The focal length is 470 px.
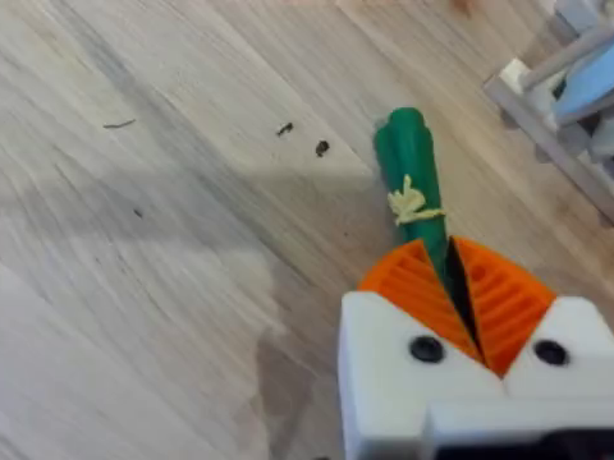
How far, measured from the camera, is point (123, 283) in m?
0.195

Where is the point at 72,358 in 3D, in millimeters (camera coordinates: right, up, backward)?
(-93, -51, -188)

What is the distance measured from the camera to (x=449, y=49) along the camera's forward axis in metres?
0.236

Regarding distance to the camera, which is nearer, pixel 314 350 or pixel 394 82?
pixel 314 350

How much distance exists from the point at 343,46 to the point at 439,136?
6.4cm

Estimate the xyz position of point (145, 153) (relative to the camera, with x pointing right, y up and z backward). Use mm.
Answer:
(-68, 32, -202)

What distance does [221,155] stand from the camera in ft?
0.681

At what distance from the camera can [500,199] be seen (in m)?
0.233

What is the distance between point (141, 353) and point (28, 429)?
48 mm

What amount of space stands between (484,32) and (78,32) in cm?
19.4

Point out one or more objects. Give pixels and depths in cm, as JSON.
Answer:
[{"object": "vegetable", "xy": [409, 162], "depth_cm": 20.4}]

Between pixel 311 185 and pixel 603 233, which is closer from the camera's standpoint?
pixel 311 185

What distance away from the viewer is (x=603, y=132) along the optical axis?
0.206 meters

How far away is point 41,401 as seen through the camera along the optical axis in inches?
7.28

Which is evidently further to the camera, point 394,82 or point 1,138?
point 394,82

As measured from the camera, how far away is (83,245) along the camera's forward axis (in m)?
0.193

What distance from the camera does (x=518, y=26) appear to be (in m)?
0.246

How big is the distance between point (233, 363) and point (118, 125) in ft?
0.367
